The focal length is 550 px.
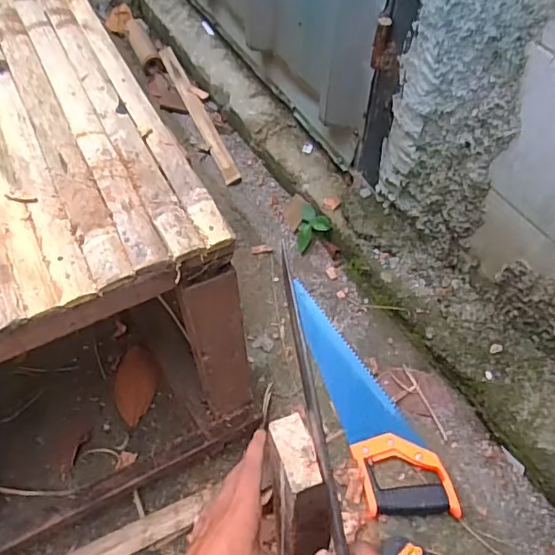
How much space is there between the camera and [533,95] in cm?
61.8

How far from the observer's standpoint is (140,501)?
2.413 feet

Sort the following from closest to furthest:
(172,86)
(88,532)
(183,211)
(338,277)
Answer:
(183,211), (88,532), (338,277), (172,86)

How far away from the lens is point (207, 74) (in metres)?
1.24

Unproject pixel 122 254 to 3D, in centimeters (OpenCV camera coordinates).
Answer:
(-12.7, -1.9, 44.8)

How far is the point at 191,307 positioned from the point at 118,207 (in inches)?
4.58

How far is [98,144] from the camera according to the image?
52.4 cm

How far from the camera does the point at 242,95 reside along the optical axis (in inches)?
45.93

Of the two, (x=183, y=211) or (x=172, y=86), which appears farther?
(x=172, y=86)

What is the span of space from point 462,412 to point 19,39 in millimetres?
776

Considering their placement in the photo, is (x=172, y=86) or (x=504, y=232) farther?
(x=172, y=86)

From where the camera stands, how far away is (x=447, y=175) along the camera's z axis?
78.7 cm

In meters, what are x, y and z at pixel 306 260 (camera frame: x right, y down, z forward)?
(0.053, -0.031, 1.004)

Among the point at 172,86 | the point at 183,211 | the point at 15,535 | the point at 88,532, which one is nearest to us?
the point at 183,211

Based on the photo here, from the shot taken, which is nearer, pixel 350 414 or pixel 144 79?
pixel 350 414

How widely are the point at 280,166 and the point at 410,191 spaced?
0.31 m

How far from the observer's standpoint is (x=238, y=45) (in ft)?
3.93

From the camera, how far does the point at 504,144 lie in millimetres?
683

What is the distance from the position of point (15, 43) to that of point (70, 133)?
6.93 inches

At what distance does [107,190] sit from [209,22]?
93.9 centimetres

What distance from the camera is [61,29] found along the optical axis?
2.079 feet

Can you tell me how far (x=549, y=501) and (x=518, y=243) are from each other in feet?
1.18

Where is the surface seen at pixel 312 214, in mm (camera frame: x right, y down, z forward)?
(64, -116, 1013)
